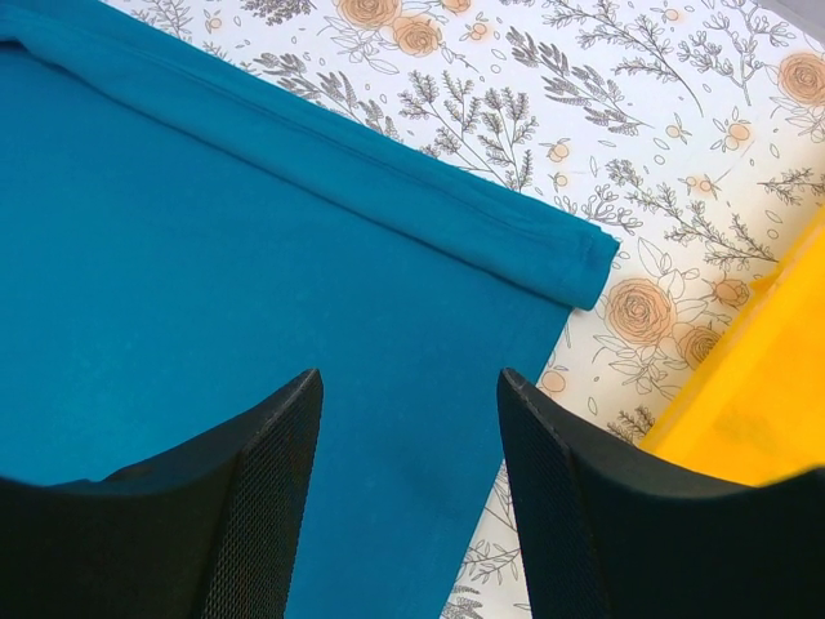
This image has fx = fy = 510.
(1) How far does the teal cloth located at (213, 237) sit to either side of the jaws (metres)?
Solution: Looks like 0.113 m to the left.
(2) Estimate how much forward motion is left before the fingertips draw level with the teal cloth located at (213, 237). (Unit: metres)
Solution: That'd be 0.136 m.
